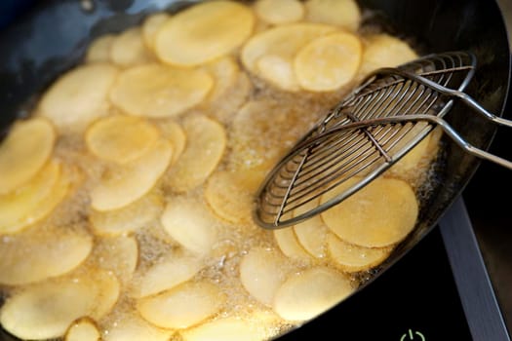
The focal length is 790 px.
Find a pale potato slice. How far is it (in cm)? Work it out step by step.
Pixel: (160, 90)
Edge pixels: (110, 94), (213, 84)
Size in pixels = √((213 − 110)² + (94 − 84)²) = 103 px
True size ≈ 6.3 cm
Depth = focal length × true size ÷ size in pixels = 790 × 6.3 ÷ 103 = 48.3 cm
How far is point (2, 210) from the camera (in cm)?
44.9
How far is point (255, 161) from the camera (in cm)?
44.2
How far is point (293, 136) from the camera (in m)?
0.45
